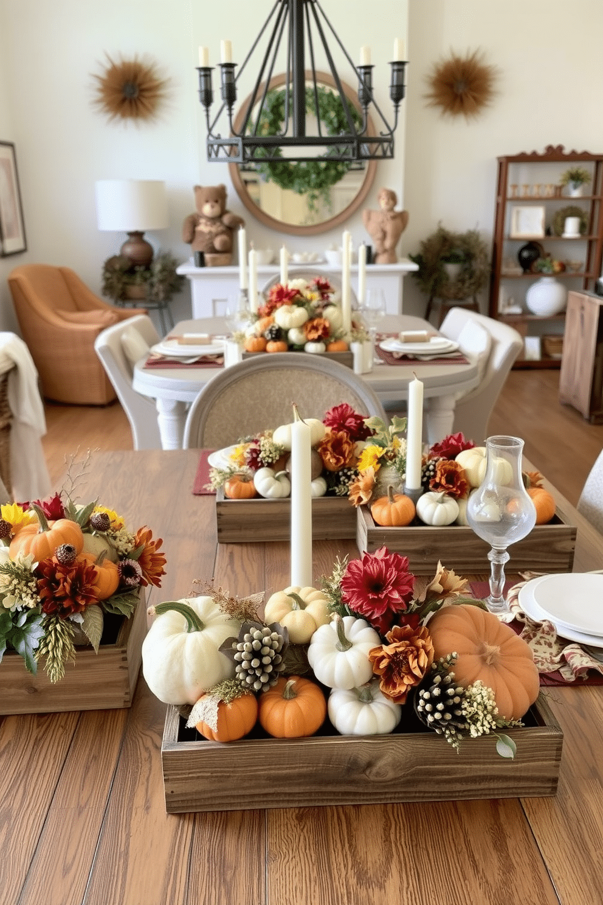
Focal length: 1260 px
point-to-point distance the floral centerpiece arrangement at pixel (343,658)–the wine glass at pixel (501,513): 0.41 m
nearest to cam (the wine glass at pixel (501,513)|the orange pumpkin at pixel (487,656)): The orange pumpkin
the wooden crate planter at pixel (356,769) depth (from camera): 1.54 m
